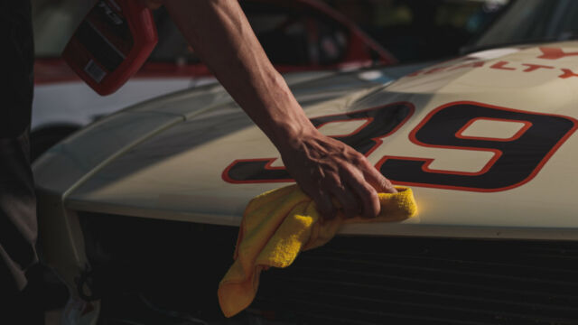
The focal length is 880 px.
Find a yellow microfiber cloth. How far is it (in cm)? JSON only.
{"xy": [288, 237], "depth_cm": 117.4}
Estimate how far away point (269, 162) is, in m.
1.35
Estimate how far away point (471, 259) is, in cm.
121.0
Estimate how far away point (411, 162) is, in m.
1.25
